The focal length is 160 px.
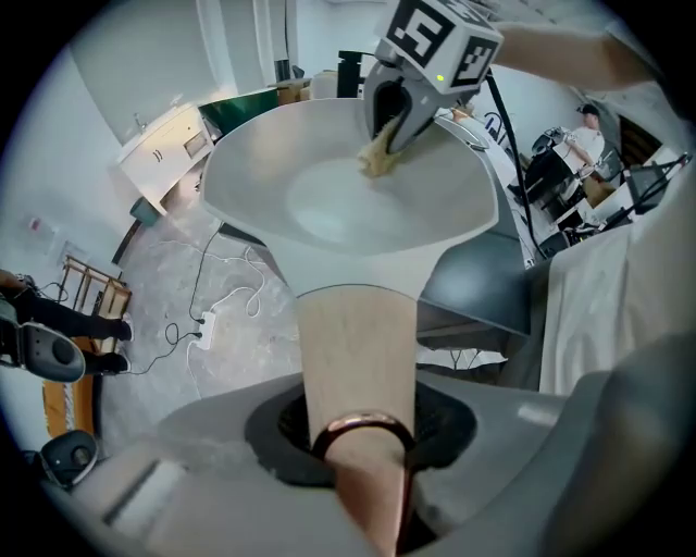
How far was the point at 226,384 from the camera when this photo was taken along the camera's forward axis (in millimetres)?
746

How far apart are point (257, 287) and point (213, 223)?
76.2 centimetres

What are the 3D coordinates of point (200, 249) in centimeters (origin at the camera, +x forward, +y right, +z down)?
(98.0, -115.6, -25.9)

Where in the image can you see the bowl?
(325, 207)

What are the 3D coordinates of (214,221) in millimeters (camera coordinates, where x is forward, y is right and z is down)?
(1080, -1135, -516)

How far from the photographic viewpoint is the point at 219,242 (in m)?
1.018

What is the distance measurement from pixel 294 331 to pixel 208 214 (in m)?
1.289

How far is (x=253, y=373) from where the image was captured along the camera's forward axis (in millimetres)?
797

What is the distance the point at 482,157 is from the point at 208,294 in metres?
1.541

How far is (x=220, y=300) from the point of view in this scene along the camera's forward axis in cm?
88.5

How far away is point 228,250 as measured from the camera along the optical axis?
3.296 ft

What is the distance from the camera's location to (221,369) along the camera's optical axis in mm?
765

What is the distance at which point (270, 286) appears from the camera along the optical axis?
965 millimetres

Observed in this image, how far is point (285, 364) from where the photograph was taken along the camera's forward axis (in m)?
0.841

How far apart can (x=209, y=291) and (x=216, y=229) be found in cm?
52.7
